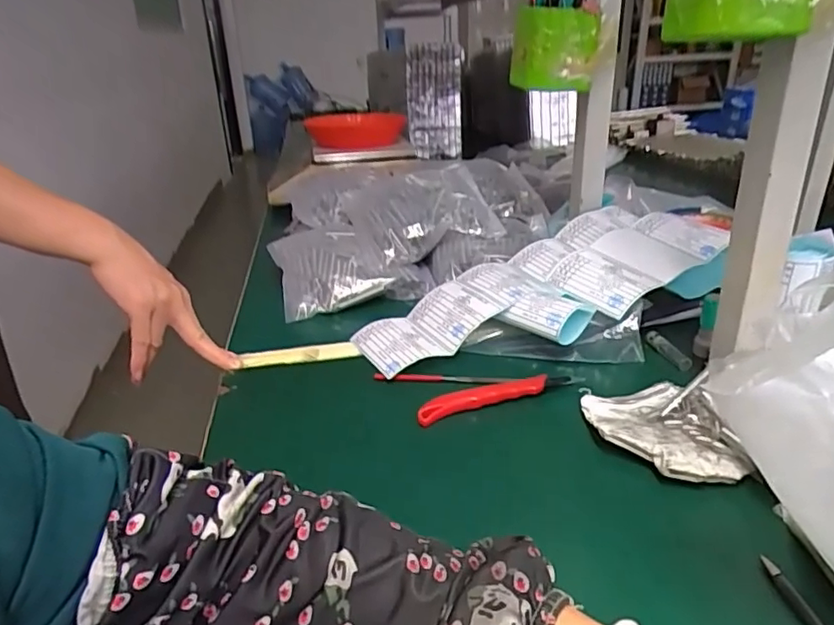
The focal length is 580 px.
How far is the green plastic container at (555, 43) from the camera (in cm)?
64.3
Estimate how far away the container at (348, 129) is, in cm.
125.0
